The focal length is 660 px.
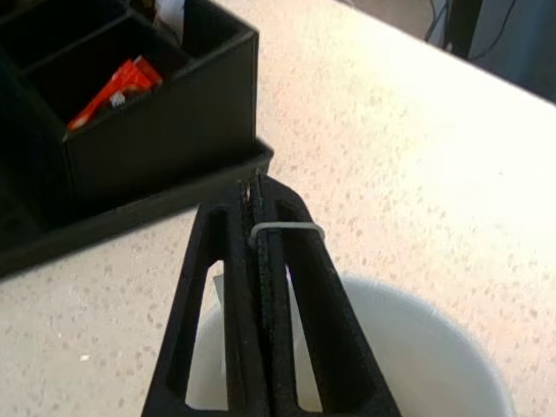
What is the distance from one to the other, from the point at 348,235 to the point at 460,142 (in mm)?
125

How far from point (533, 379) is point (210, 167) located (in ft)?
0.685

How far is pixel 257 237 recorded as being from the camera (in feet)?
0.359

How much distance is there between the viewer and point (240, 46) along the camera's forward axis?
0.366 meters

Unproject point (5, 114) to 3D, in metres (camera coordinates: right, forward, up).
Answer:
(-0.189, 0.444, 0.066)

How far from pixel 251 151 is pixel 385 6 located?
2347 millimetres

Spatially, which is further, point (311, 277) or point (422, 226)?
point (422, 226)

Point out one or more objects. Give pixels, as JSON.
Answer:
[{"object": "tea bag string", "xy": [306, 225]}]

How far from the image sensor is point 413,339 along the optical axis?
214mm

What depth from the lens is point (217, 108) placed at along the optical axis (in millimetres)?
381

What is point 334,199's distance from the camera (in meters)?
0.409

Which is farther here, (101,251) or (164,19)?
(164,19)

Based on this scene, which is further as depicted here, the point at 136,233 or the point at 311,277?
the point at 136,233

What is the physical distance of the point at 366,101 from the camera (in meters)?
0.499

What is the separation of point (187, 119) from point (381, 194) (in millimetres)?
127

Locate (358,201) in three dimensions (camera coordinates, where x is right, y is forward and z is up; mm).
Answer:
(47, 408, 4)

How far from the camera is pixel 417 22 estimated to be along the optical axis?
8.227 feet

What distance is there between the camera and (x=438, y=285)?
1.166 ft
